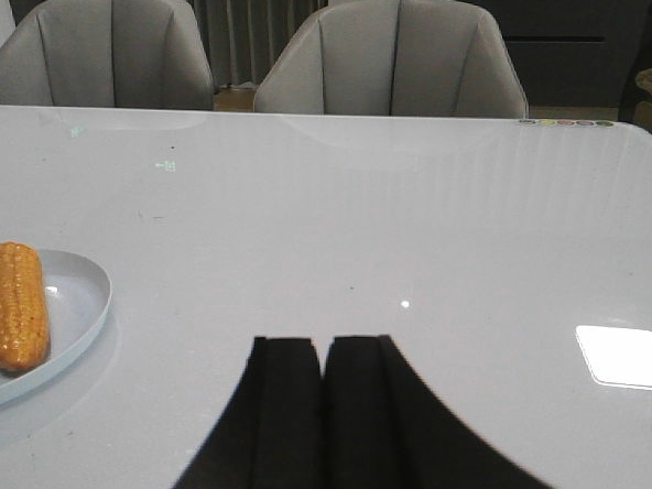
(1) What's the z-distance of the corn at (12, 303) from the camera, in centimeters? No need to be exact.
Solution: 37 centimeters.
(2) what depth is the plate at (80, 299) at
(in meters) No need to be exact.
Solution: 0.44 meters.
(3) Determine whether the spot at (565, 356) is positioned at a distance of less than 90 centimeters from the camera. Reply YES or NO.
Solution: YES.
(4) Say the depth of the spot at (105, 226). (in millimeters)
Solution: 545 millimeters.
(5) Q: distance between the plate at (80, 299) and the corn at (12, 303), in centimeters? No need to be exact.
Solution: 7 centimeters.
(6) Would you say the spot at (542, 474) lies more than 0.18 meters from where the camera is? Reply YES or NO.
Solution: YES.
